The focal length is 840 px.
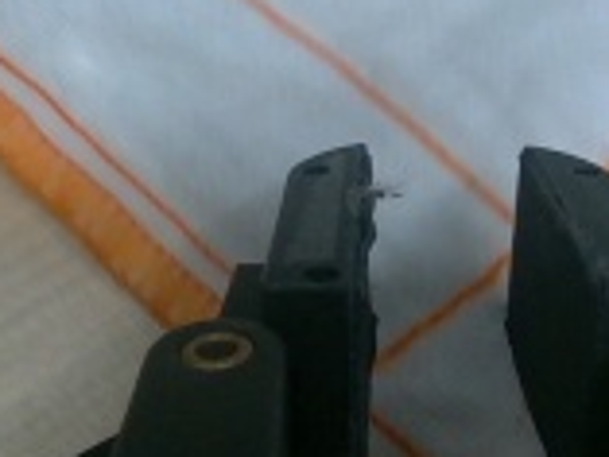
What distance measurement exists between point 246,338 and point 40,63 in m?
0.07

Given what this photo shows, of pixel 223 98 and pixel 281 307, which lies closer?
pixel 281 307

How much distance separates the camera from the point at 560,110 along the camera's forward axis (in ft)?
0.40

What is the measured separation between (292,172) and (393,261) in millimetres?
26

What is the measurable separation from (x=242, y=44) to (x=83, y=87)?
0.080 feet

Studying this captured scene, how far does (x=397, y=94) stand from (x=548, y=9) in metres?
0.03

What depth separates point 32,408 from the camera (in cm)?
10.8

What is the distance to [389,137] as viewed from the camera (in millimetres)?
122

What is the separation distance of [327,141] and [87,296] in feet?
0.13

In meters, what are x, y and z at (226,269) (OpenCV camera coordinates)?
(-0.010, 0.005, 0.114)

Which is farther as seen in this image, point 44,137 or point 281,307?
point 44,137

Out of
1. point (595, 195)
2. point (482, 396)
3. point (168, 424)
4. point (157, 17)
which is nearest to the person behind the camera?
point (168, 424)

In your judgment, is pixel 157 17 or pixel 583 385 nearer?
pixel 583 385

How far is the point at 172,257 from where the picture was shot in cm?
11.5

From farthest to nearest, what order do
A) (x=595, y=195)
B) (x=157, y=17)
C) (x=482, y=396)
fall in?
(x=157, y=17) > (x=482, y=396) > (x=595, y=195)

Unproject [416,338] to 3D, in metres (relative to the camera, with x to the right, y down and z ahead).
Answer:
(0.015, 0.014, 0.110)

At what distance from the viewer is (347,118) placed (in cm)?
12.3

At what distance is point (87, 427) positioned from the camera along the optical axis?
0.11 metres

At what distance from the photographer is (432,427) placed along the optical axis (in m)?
0.11

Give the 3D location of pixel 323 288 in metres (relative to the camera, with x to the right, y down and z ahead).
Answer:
(0.002, 0.005, 0.075)

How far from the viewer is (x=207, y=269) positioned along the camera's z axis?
0.11 metres

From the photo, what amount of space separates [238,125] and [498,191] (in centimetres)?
3.9

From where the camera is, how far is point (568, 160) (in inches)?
3.63
